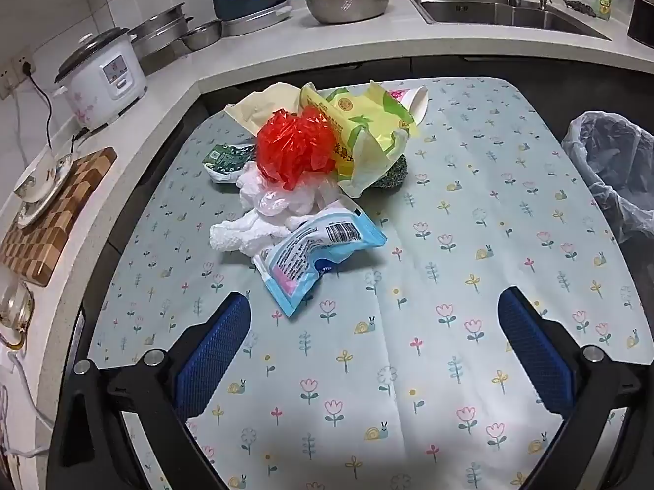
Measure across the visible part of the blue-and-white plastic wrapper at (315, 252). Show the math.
Actual size ≈ 12.0 cm
Endpoints: (268, 289), (366, 214)
Apparent size = √((366 − 268)² + (289 − 214)²) = 123 px
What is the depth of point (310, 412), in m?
0.208
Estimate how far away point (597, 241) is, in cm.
27.2
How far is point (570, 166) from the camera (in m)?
0.353
